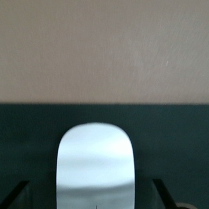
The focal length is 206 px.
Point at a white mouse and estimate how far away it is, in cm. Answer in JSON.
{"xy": [96, 173], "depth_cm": 15.9}
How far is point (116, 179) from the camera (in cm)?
16.1
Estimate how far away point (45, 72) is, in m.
0.158
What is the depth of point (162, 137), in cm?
17.3
